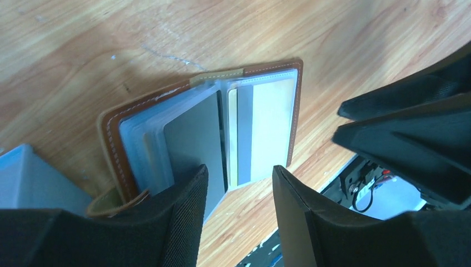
Q1. If the grey card at <194, 133> drifted to the left in the image, would it gain clearance from the cream card at <272, 125>?
A1. Yes

Q2. With the camera held level facing south, which way from centre lies the card holder at <111, 133>, east or west?
A2. East

Q3. Horizontally in the camera view, the space between the cream card at <272, 125> and the grey card at <194, 133> lies on which side of the grey card at <194, 133>, left or right?
A3. Right

